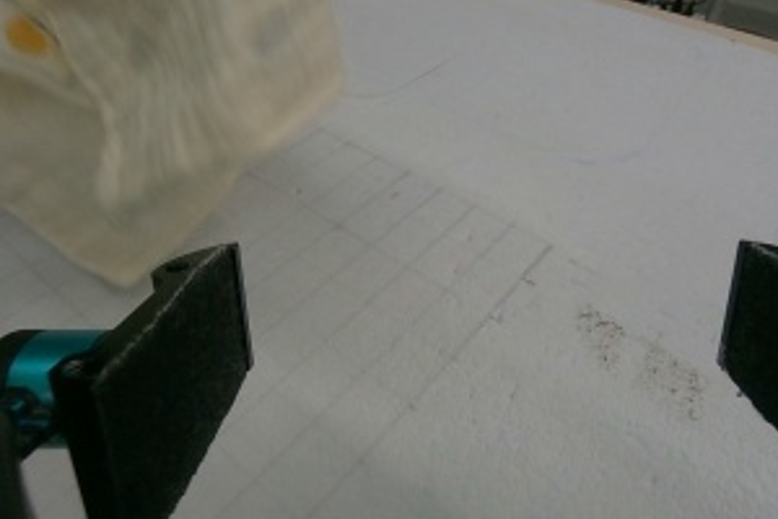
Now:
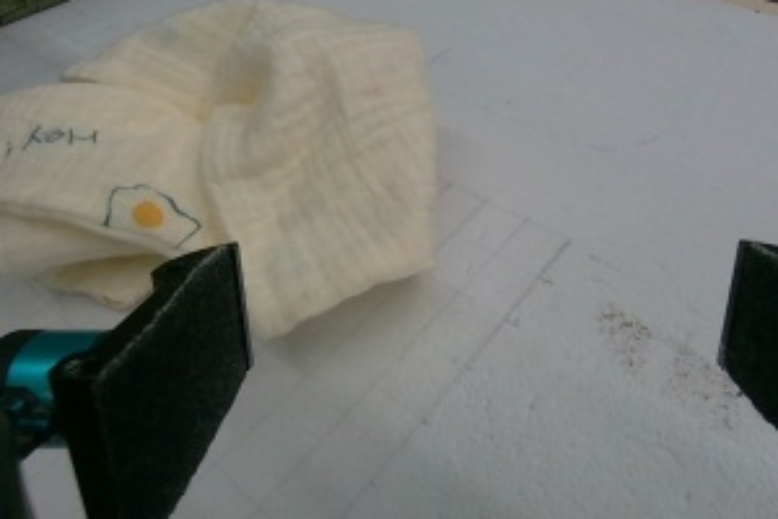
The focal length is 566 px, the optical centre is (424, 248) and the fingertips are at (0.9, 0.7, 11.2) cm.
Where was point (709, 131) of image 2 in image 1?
[684, 149]
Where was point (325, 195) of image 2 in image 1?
[314, 196]
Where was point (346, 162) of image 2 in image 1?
[336, 165]
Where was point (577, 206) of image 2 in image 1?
[559, 214]
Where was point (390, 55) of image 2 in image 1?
[385, 66]
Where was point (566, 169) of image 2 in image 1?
[550, 180]
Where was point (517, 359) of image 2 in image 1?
[500, 352]
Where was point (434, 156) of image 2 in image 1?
[425, 163]
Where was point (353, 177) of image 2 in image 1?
[343, 180]
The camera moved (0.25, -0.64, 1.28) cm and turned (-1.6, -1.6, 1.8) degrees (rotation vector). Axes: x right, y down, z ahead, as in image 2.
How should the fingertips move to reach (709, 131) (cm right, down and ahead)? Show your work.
In image 1: (684, 149)
Lens distortion: small
Without the rotation = (684, 149) rotated by (1.6, 1.6, -1.8) degrees = (701, 123)
Shift in x = 701 - 709 = -8 px, too small to triangulate
Depth by eye: about 27.3 cm
Right of the camera = (x - centre x) * depth / focal length = (709 - 424) * 27.3 / 566 = 13.7 cm
Down from the camera = (y - centre y) * depth / focal length = (131 - 248) * 27.3 / 566 = -5.6 cm
Offset = (right, down, depth) - fingertips = (13.7, -5.6, 27.3) - (0.9, 0.7, 11.2) = (12.8, -6.3, 16.1) cm
Would the fingertips close on that exact spot? no
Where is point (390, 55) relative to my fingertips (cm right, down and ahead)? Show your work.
In image 1: (385, 66)
Lens distortion: small
Without the rotation = (385, 66) rotated by (1.6, 1.6, -1.8) degrees = (395, 50)
Shift in x = 395 - 390 = 5 px, too small to triangulate
Depth by eye: about 21.0 cm
Right of the camera = (x - centre x) * depth / focal length = (390 - 424) * 21.0 / 566 = -1.3 cm
Down from the camera = (y - centre y) * depth / focal length = (55 - 248) * 21.0 / 566 = -7.2 cm
Offset = (right, down, depth) - fingertips = (-1.3, -7.2, 21.0) - (0.9, 0.7, 11.2) = (-2.2, -7.9, 9.8) cm
Would the fingertips close on that exact spot? no
